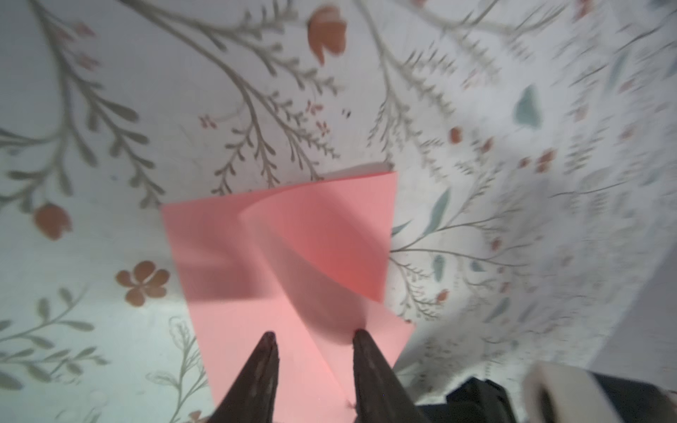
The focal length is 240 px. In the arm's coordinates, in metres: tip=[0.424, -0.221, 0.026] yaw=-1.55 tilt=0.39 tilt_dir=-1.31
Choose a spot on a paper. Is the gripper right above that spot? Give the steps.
Paper: pixel (280, 256)
Spot straight below the gripper: (298, 303)
Error right in the image ≈ -0.007 m
Error up in the image ≈ 0.026 m
Image right, in the arm's axes = (cos(yaw), sin(yaw)) = (cos(-1.55), sin(-1.55)) = (0.021, -1.000)
Image up, in the arm's axes = (-sin(yaw), cos(yaw)) = (1.000, 0.021)
Move = error right · image right + error up · image up = -0.007 · (0.021, -1.000) + 0.026 · (1.000, 0.021) = (0.026, 0.008) m
New position = tip + move = (0.424, -0.221) + (0.026, 0.008) = (0.450, -0.213) m
Length of the move = √(0.026² + 0.008²) = 0.027 m
Lined up (within 0.02 m)? 0.027 ≥ 0.02, so no
